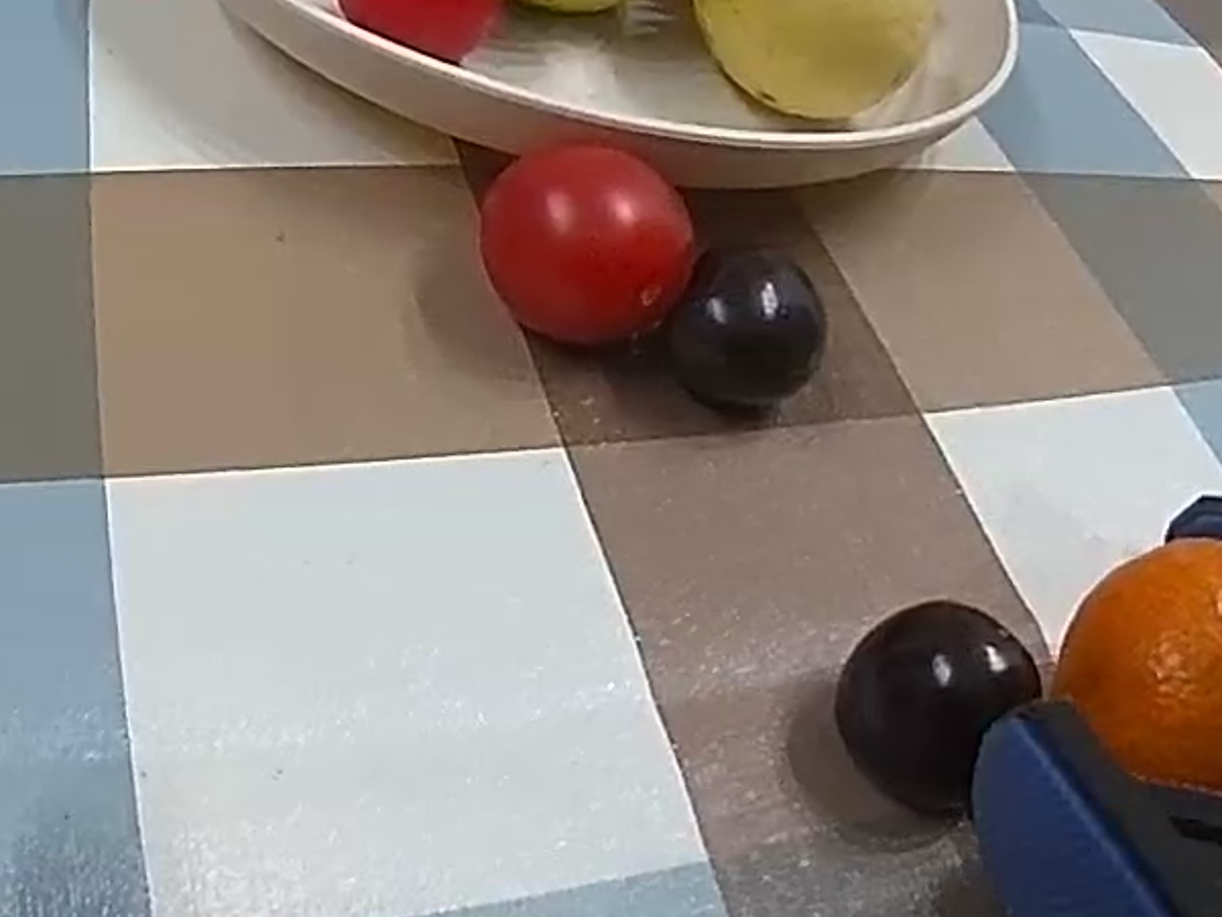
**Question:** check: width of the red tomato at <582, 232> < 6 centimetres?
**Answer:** Yes.

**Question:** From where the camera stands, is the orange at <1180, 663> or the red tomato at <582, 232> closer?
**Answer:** The orange.

